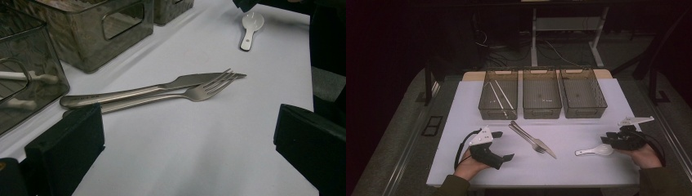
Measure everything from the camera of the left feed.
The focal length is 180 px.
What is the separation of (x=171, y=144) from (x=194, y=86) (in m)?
0.087

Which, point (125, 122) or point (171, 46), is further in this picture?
point (171, 46)

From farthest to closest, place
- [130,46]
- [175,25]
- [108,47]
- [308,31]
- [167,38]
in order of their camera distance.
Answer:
[308,31] > [175,25] > [167,38] > [130,46] > [108,47]

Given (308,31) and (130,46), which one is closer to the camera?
(130,46)

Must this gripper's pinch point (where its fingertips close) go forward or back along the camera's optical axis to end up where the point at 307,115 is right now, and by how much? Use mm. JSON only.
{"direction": "back", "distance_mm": 43}

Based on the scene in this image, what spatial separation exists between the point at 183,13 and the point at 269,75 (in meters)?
0.234

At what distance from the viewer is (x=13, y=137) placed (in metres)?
0.157

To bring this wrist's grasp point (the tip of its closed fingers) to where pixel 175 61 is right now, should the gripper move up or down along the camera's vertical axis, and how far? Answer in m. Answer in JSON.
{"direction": "up", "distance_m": 0.059}

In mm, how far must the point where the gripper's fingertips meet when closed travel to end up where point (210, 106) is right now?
96

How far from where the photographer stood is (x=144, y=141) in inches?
6.49

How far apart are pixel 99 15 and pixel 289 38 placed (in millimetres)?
348

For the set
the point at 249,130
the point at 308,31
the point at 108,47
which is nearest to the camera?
the point at 249,130

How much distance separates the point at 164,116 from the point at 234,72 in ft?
0.428

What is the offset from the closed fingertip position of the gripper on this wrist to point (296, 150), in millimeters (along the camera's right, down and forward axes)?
(40, 15, -40)

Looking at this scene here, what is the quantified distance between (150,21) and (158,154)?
0.725ft

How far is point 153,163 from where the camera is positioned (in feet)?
0.497

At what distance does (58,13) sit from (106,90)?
9.2 cm

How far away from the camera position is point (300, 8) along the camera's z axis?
1.559 feet

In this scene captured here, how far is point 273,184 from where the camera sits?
14.7 centimetres

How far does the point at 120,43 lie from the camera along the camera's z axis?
0.247m

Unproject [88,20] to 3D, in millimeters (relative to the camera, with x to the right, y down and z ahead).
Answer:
(-90, -83, 188)

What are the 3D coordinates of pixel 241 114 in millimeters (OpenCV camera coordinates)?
(77, 19, 198)

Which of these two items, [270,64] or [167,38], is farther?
[167,38]

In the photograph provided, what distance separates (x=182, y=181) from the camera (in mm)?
143

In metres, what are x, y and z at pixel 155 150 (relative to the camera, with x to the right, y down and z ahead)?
(-0.015, 0.048, 0.159)

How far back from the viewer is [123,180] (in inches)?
5.50

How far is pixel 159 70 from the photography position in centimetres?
24.1
